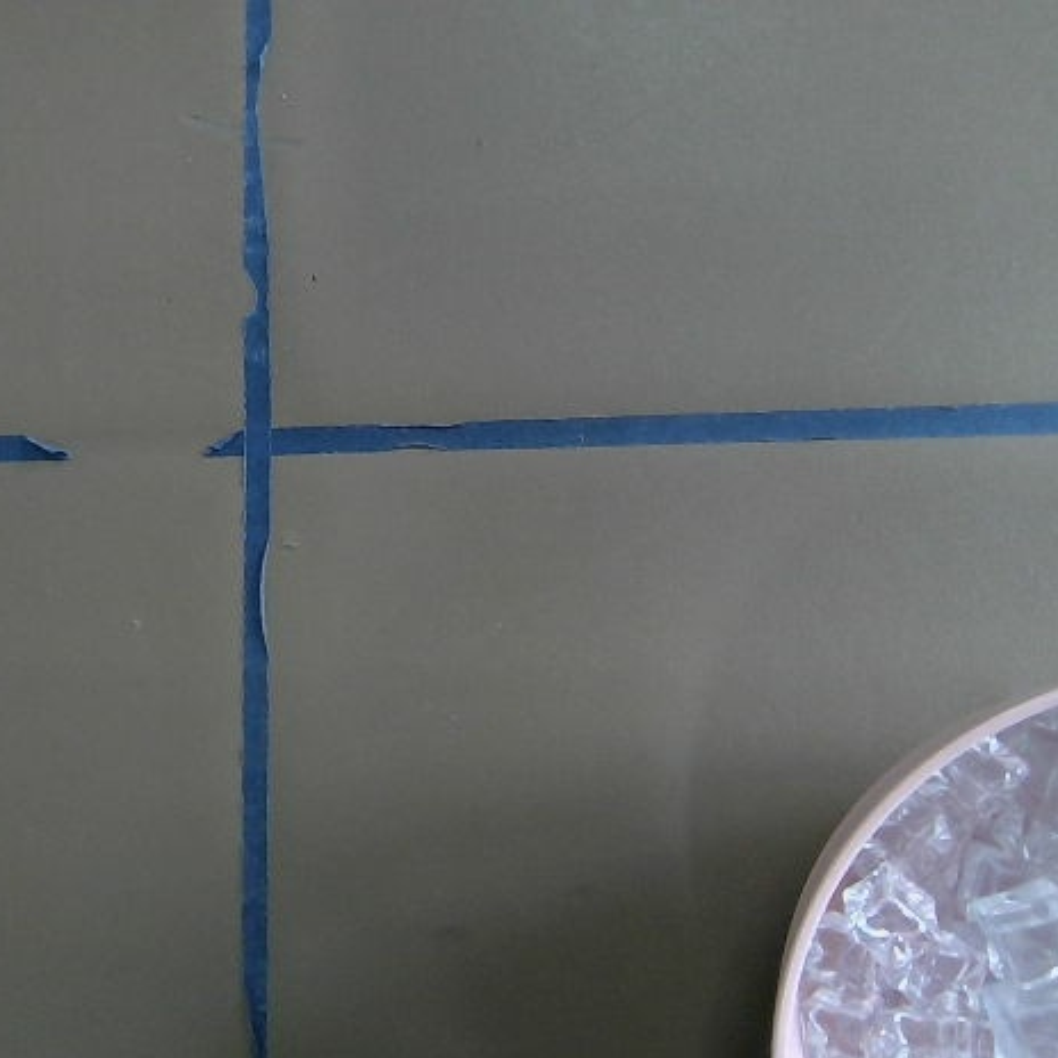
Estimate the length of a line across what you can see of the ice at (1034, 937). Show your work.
Actual size ~ 2.4 cm
Edge pixels: (1018, 888), (1048, 976)
Size in the image = sqrt((1048 - 1018)**2 + (976 - 888)**2) = 93 px
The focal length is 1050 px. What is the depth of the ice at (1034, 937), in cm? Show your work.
Distance from the camera = focal length * actual size / size in the image = 1050 * 2.4 / 93 = 27.1 cm
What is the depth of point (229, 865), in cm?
38.0
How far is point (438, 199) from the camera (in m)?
0.37
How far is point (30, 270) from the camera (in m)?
0.40
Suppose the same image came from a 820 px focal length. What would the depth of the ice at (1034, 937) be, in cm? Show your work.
Distance from the camera = focal length * actual size / size in the image = 820 * 2.4 / 93 = 21.2 cm
